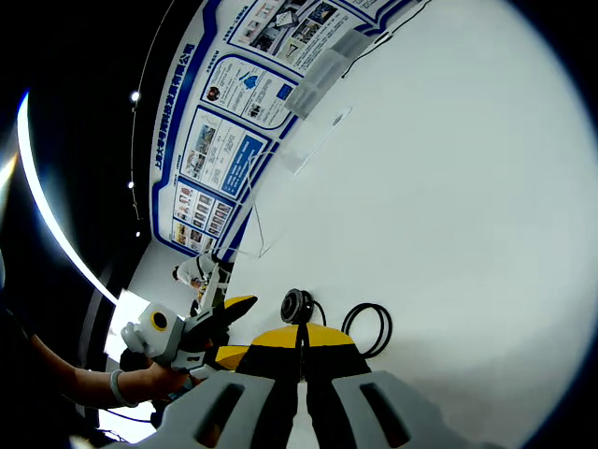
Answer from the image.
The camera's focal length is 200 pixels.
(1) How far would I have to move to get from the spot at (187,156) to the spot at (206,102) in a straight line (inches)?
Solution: 33.9 in
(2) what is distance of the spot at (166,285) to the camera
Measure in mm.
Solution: 3494 mm
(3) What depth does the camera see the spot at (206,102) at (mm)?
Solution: 1715 mm
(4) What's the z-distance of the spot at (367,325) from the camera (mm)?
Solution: 133 mm
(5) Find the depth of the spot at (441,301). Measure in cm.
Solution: 9.1 cm
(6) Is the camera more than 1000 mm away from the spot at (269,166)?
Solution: yes
